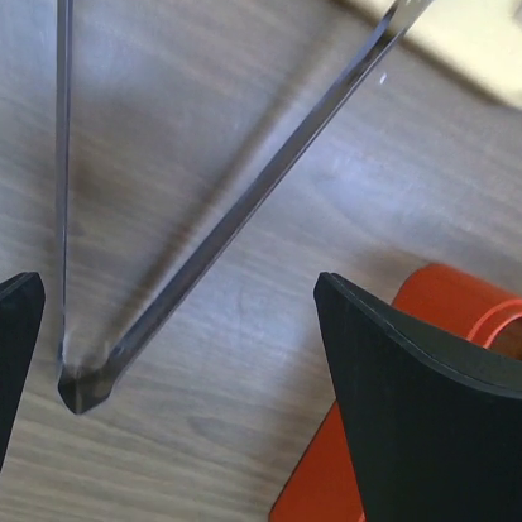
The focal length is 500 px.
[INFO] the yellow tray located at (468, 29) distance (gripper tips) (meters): 0.188
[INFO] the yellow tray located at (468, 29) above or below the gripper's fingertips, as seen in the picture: above
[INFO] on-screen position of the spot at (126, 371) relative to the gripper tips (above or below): below
